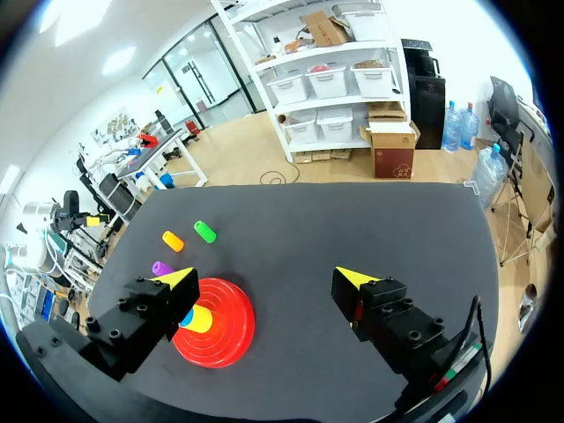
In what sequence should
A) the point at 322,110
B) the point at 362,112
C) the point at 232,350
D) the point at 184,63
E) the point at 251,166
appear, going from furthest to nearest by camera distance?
the point at 184,63, the point at 251,166, the point at 322,110, the point at 362,112, the point at 232,350

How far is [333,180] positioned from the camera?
1500mm

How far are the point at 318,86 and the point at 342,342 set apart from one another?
1.566 metres

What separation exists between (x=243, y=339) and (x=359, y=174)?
1525 millimetres

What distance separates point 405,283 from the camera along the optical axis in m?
0.206

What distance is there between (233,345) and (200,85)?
453.5 cm

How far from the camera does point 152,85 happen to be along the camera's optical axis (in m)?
3.280

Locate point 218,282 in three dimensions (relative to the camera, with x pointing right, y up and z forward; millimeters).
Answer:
(-96, -137, 305)

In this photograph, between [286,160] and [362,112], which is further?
[286,160]

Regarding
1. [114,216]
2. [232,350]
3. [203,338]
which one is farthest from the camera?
[114,216]

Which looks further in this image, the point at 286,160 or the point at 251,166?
the point at 251,166

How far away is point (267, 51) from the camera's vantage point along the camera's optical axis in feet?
4.792

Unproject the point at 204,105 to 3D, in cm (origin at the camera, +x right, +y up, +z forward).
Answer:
(-153.5, 232.0, 365.1)

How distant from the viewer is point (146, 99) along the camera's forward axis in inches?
134.04

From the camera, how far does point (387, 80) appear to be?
35.84 inches

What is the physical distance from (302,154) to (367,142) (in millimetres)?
678

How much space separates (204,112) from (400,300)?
15.201 feet

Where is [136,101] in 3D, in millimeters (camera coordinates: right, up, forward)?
(-3374, 2601, 3176)

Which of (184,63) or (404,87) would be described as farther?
(184,63)

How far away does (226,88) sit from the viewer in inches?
134.72

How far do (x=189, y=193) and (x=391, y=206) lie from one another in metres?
0.610

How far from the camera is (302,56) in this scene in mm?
1005

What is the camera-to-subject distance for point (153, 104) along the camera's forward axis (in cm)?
361.0
